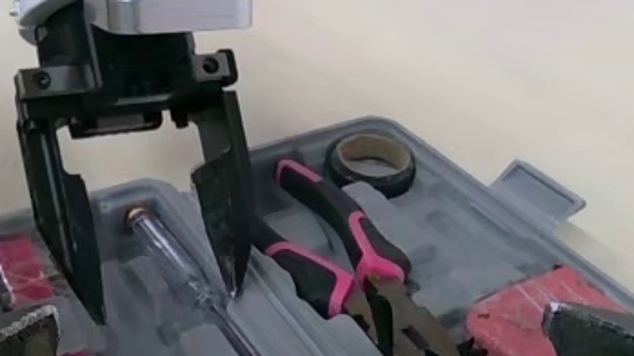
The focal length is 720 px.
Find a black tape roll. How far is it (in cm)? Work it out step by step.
Pixel: (353, 149)
Edge pixels: (327, 153), (414, 173)
Size in pixels = √((414 − 327)² + (173 − 153)²) = 89 px
Physical size ≈ 4.3 cm
Distance from the camera = focal length × physical size ÷ size in pixels = 720 × 4.3 ÷ 89 = 34.8 cm
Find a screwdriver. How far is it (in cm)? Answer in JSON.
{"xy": [175, 262], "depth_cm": 29.7}
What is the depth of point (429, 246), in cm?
30.2
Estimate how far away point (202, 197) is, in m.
0.279
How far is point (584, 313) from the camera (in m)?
0.094
